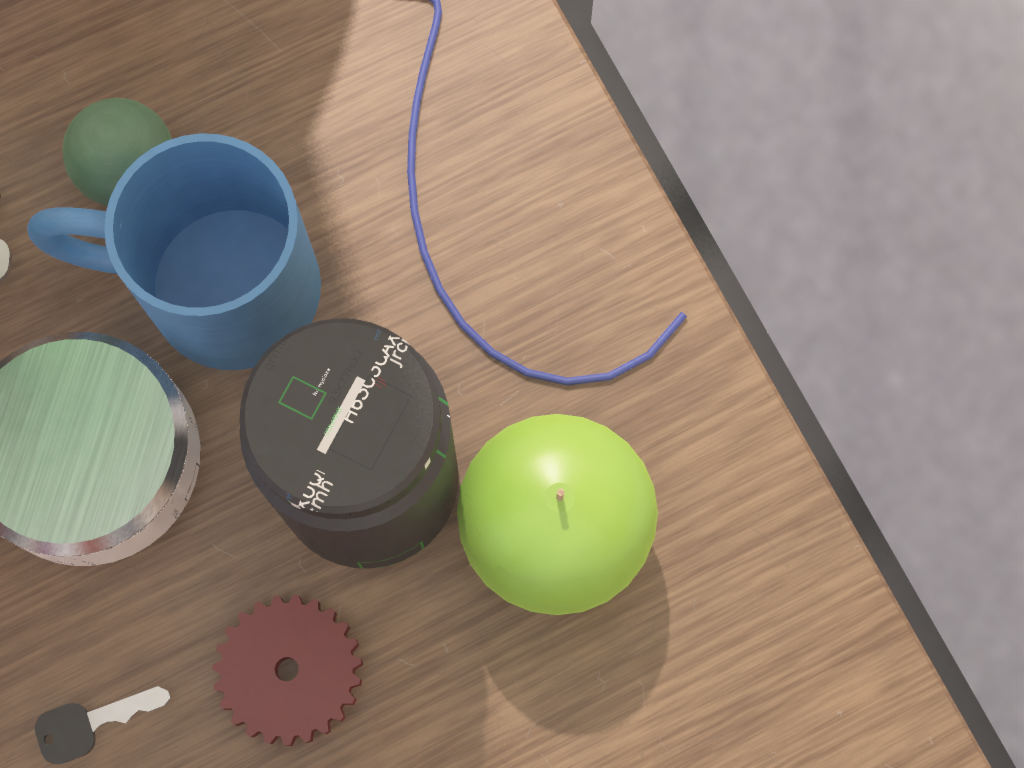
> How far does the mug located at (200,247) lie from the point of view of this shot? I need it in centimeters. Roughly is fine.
66
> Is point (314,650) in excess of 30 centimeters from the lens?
Yep
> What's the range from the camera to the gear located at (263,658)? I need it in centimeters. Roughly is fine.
61
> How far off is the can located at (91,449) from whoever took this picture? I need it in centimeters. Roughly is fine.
61
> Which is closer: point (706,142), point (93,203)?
point (93,203)
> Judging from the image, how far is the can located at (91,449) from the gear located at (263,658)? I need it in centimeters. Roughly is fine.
10
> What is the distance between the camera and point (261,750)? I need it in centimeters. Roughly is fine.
61
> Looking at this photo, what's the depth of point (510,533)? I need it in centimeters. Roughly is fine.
57
